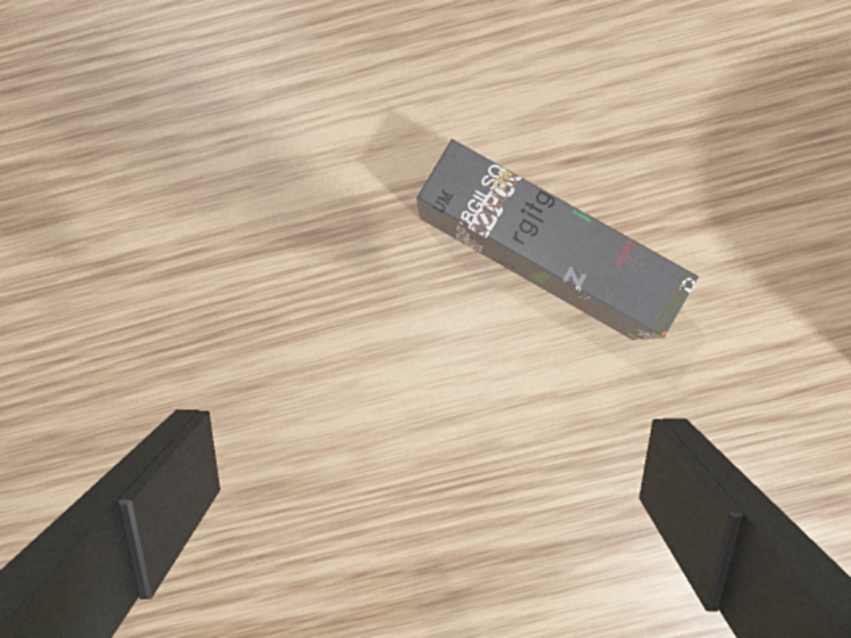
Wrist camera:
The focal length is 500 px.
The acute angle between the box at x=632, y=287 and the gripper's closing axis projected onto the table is 29°.
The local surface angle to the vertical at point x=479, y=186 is 90°.
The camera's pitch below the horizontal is 86°.
